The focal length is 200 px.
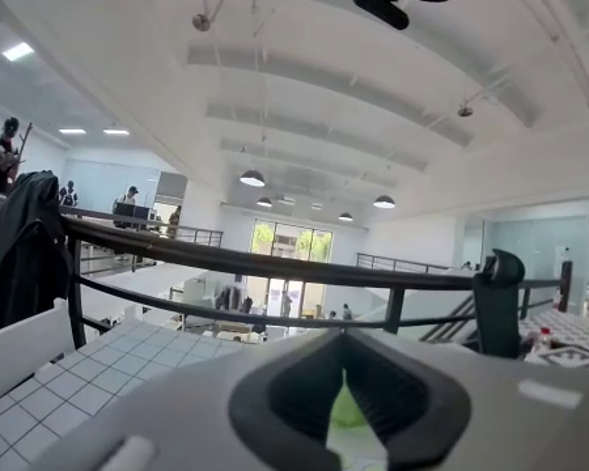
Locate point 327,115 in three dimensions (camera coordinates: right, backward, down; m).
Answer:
(0.600, -3.635, -2.466)

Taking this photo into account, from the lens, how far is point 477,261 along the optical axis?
3.68 metres

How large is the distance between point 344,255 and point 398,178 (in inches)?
117.77

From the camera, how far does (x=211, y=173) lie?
5265 millimetres

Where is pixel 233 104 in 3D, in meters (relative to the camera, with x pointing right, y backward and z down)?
(-1.384, -3.754, -2.739)

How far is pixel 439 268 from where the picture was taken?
147.55 inches

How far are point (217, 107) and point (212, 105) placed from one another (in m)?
0.13

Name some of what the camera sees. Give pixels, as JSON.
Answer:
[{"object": "vegetable", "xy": [343, 411]}]

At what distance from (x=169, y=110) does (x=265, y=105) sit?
5.939 feet

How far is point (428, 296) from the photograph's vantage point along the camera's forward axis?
2392 millimetres

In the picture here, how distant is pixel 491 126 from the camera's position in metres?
2.20

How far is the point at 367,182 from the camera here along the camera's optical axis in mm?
5361

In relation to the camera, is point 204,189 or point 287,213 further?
point 287,213

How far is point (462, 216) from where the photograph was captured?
3510 millimetres

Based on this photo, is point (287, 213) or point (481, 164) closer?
point (481, 164)

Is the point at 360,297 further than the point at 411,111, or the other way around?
the point at 360,297

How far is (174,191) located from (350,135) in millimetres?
4592

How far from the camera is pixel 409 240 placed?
15.645ft
